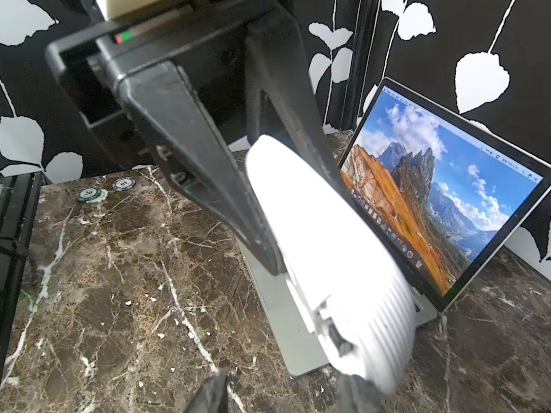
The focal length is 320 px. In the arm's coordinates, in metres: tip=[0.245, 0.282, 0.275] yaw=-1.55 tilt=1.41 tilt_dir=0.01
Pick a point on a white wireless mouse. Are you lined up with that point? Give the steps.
White wireless mouse: pixel (320, 247)
Where the gripper would land if lowered straight down: below the picture
Offset right in the picture ≈ 0.008 m
Offset up in the picture ≈ 0.019 m
Picture right, in the arm's axes = (cos(yaw), sin(yaw)) = (cos(-1.55), sin(-1.55)) = (0.021, -1.000)
Picture up, in the arm's axes = (-sin(yaw), cos(yaw)) = (1.000, 0.021)
Move = offset right × picture right + offset up × picture up = 0.008 × (0.021, -1.000) + 0.019 × (1.000, 0.021) = (0.019, -0.008) m
Target = tip + move = (0.245, 0.282) + (0.019, -0.008) = (0.264, 0.274) m
Distance to move = √(0.019² + (-0.008)²) = 0.021 m
Lined up (within 0.02 m)? 0.021 ≥ 0.02, so no
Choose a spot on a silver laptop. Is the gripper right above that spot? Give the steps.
Silver laptop: pixel (436, 193)
Where the gripper would land if lowered straight down: below the picture
Offset right in the picture ≈ 0.221 m
Offset up in the picture ≈ 0.318 m
Picture right, in the arm's axes = (cos(yaw), sin(yaw)) = (cos(-1.55), sin(-1.55)) = (0.021, -1.000)
Picture up, in the arm's axes = (-sin(yaw), cos(yaw)) = (1.000, 0.021)
Move = offset right × picture right + offset up × picture up = 0.221 × (0.021, -1.000) + 0.318 × (1.000, 0.021) = (0.323, -0.214) m
Target = tip + move = (0.245, 0.282) + (0.323, -0.214) = (0.568, 0.068) m
Distance to move = √(0.323² + (-0.214)²) = 0.387 m
Lined up (within 0.02 m)? 0.387 ≥ 0.02, so no
